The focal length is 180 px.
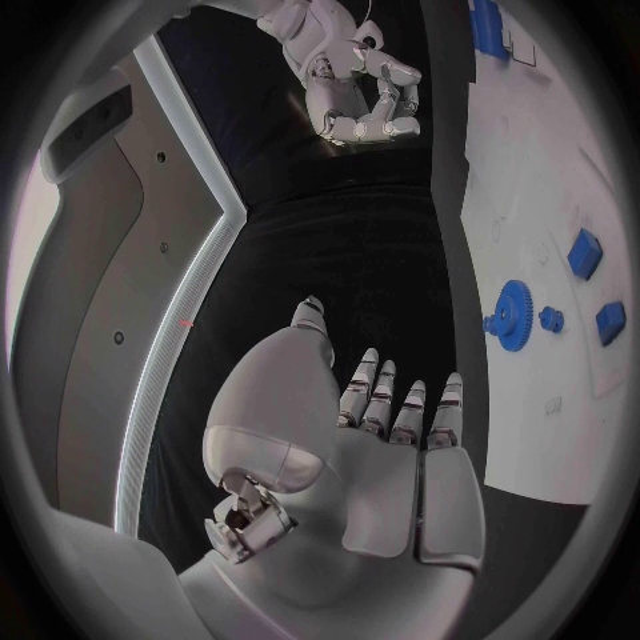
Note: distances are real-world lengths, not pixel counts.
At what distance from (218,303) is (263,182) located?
2.491 ft

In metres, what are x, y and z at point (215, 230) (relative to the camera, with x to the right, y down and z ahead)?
(-0.788, -0.540, 1.137)

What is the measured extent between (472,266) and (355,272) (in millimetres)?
529

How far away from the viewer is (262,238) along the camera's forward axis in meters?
1.13

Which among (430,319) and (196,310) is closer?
(430,319)

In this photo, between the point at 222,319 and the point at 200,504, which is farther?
the point at 222,319

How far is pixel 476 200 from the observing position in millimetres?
195

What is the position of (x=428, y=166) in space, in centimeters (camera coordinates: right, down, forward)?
(55.0, -65.4, 72.8)

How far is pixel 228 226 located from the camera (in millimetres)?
1225

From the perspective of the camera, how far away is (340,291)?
0.74 m

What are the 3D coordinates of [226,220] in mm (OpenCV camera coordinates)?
(-750, -629, 1214)

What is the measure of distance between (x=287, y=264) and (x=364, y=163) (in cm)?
62.9

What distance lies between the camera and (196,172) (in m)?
0.87

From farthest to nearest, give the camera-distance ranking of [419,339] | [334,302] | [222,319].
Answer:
[222,319] > [334,302] > [419,339]

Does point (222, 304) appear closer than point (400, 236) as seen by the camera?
No

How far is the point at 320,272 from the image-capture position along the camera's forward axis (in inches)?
32.10

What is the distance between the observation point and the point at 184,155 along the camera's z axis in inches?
29.59

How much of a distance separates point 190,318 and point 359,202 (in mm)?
1210

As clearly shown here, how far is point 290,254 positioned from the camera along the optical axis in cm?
94.8

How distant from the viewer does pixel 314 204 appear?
3.517ft

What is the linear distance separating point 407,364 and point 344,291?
336 mm

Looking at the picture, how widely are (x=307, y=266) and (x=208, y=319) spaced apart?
0.67m

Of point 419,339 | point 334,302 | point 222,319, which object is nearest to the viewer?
point 419,339
